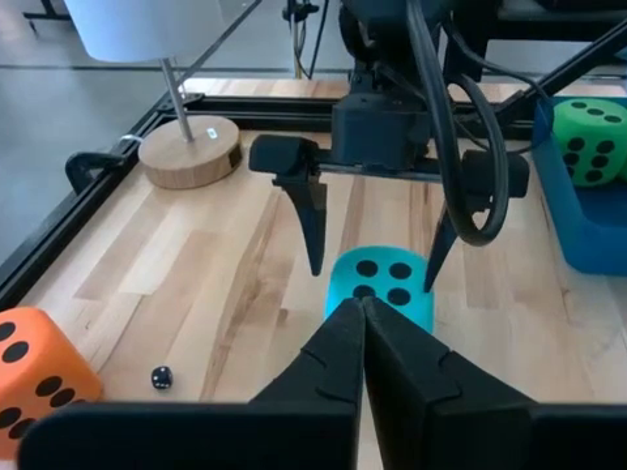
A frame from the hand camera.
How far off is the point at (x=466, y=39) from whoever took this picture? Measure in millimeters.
Somewhere near 862 mm.
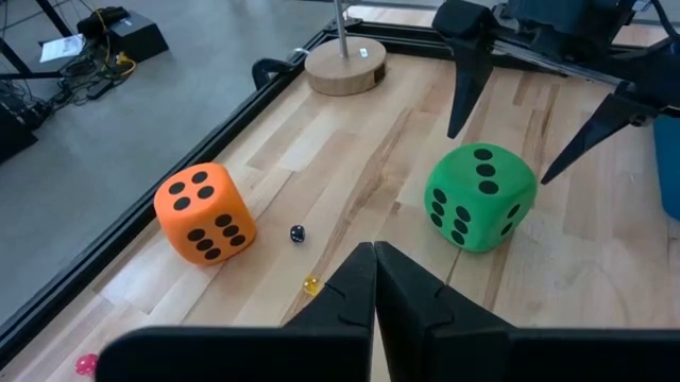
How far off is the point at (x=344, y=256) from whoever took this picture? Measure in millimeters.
Somewhere near 368 mm.
